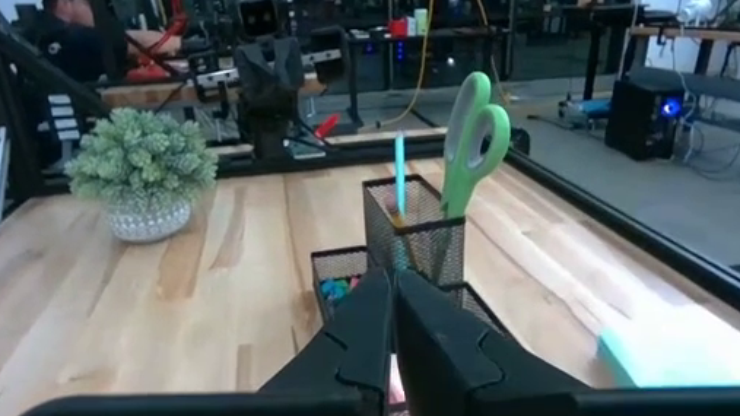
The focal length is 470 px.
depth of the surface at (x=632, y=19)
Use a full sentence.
The camera sees the surface at (x=632, y=19) at a depth of 11.5 ft.
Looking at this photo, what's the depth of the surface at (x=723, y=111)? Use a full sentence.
The camera sees the surface at (x=723, y=111) at a depth of 11.0 ft.
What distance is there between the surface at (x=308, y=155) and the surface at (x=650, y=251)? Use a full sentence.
The distance of the surface at (x=308, y=155) from the surface at (x=650, y=251) is about 1.6 ft.
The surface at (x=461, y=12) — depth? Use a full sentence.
The image puts the surface at (x=461, y=12) at a depth of 13.7 ft.
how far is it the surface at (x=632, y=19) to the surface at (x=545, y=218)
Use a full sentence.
The surface at (x=632, y=19) and the surface at (x=545, y=218) are 12.1 ft apart.
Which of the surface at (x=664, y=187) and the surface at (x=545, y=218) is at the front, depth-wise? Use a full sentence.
From the camera's viewpoint, the closer of the surface at (x=664, y=187) and the surface at (x=545, y=218) is the surface at (x=545, y=218).
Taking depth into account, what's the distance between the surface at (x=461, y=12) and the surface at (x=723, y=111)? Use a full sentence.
A straight line from the surface at (x=461, y=12) to the surface at (x=723, y=111) would be 7.0 ft long.
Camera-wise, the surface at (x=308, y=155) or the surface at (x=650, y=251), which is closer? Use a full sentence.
Looking at the surface at (x=308, y=155) and the surface at (x=650, y=251), the camera sits closer to the surface at (x=650, y=251).
